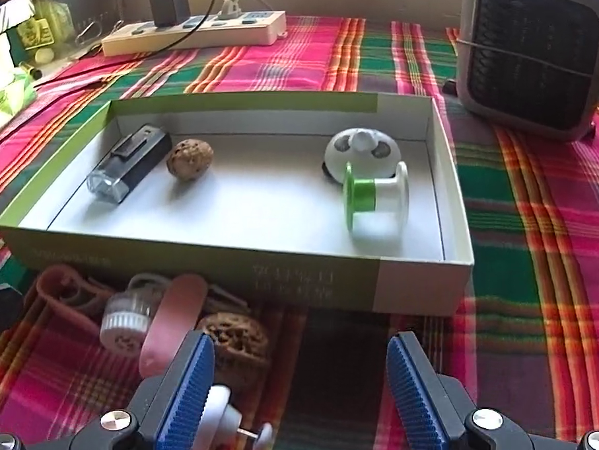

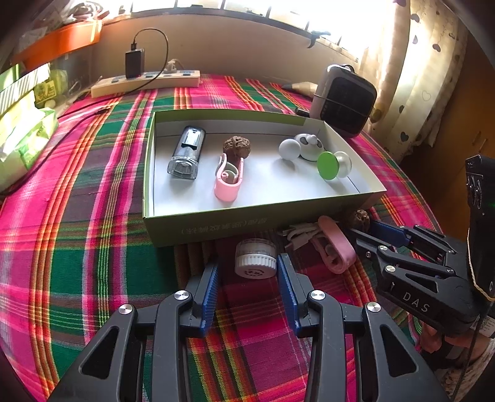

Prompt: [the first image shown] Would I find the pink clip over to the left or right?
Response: left

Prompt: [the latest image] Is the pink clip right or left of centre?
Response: right

